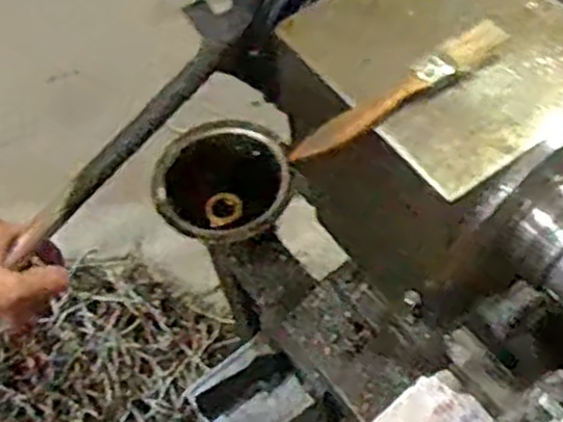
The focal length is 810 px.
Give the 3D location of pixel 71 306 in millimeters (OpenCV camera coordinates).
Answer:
(-369, 168, 1443)

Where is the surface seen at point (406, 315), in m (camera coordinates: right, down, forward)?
(0.091, 0.076, 0.583)

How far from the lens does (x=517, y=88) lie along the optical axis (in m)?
0.47

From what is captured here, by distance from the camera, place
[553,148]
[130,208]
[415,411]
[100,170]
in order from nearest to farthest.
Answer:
[553,148], [100,170], [415,411], [130,208]

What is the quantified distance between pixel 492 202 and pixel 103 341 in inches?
42.24

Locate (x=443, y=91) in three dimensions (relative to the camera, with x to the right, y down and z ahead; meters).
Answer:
(0.097, -0.071, 0.479)

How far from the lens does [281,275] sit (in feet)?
2.55

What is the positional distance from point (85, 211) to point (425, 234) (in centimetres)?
107.7

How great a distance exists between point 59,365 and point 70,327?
6.6cm

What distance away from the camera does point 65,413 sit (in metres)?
1.42

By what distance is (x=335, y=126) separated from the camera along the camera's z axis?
47.2cm

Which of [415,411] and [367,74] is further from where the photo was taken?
[415,411]

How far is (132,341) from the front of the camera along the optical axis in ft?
4.62

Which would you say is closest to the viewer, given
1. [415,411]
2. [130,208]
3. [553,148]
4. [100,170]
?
[553,148]

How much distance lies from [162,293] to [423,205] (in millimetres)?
996

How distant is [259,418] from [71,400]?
75.5 centimetres

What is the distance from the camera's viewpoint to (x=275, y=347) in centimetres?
76.4

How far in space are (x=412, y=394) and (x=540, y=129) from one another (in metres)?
0.29

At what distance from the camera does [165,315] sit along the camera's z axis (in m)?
1.48

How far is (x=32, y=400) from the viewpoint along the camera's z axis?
1.45 m

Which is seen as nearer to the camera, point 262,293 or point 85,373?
point 262,293

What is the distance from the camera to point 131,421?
4.615 ft

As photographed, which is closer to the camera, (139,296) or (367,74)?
(367,74)
